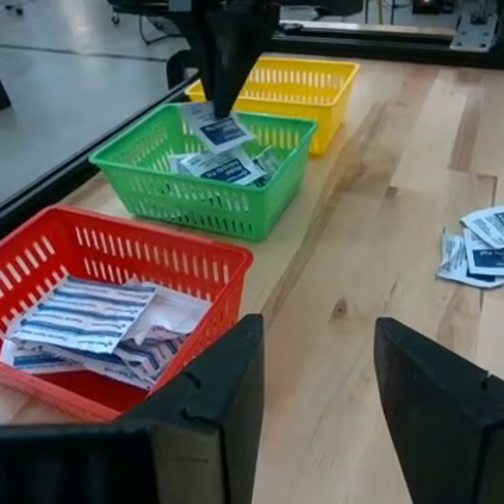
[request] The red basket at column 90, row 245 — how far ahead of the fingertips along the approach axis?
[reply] around 18.7 cm
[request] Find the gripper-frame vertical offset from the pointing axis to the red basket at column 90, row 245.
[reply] 4.0 cm down
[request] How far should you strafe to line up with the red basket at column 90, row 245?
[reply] 13.8 cm left
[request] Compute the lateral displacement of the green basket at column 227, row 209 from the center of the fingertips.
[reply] 5.1 cm left
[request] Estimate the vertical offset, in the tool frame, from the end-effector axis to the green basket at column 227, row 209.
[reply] 2.5 cm down
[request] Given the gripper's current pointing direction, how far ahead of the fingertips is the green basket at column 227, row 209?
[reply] around 22.4 cm
